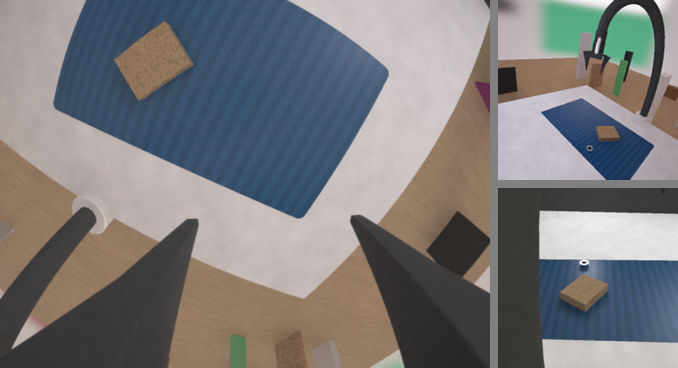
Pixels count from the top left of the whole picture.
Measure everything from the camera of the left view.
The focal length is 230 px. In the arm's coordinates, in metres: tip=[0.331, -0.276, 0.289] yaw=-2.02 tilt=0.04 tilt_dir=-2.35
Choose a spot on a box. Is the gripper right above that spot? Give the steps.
Box: at (153, 60)
Where the gripper would land: (252, 122)
Error right in the image ~ -0.137 m
Error up in the image ~ 0.105 m
Image right, in the arm's axes = (cos(yaw), sin(yaw)) = (cos(-2.02), sin(-2.02)) = (-0.434, -0.901)
Image up, in the arm's axes = (-sin(yaw), cos(yaw)) = (0.901, -0.434)
Move = error right * image right + error up * image up = -0.137 * (-0.434, -0.901) + 0.105 * (0.901, -0.434) = (0.154, 0.078) m
New position = tip + move = (0.331, -0.276) + (0.154, 0.078) = (0.485, -0.198) m
Length of the move = sqrt(0.154**2 + 0.078**2) = 0.173 m
Lined up (within 0.02 m)? 0.173 >= 0.02, so no
